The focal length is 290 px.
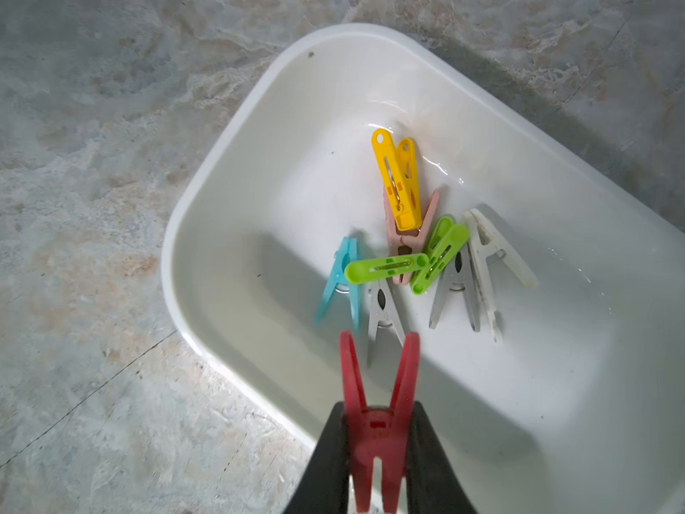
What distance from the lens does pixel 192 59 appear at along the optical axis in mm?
209

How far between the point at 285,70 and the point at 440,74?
71 millimetres

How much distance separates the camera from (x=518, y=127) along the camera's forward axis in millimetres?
121

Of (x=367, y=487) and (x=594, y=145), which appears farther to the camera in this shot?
(x=594, y=145)

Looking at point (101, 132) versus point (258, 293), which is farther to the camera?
point (101, 132)

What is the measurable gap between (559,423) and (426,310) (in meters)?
0.103

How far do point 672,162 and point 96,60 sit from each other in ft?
1.293

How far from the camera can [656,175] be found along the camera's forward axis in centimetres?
16.7

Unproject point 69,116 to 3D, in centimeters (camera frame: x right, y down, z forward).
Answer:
(-18.8, -9.1, 22.0)

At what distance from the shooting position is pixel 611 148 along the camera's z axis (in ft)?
0.562

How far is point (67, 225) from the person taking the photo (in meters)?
0.219

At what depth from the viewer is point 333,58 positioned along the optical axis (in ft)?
0.468

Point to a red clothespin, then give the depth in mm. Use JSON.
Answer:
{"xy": [349, 370], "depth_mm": 90}

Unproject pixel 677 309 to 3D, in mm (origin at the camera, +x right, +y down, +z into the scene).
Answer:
(159, 23, 121)

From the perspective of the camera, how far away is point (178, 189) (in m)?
0.209

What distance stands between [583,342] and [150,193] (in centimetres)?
29.9

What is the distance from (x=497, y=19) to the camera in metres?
0.182

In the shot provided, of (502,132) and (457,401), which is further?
(457,401)
